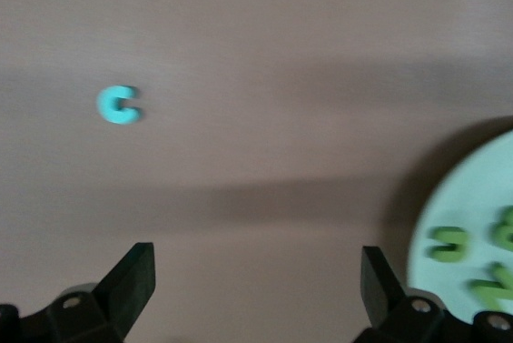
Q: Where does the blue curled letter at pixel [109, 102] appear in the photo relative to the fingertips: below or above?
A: above
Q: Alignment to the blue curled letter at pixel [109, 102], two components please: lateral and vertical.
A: left by 10 cm, then up by 7 cm
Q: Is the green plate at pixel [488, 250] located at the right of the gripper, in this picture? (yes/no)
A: yes
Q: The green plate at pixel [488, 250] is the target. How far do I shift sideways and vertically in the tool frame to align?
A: right by 16 cm, then down by 3 cm
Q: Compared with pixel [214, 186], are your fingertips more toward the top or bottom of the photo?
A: bottom
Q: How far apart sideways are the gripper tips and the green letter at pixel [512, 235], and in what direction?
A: right by 17 cm
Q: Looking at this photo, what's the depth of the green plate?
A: approximately 25 cm
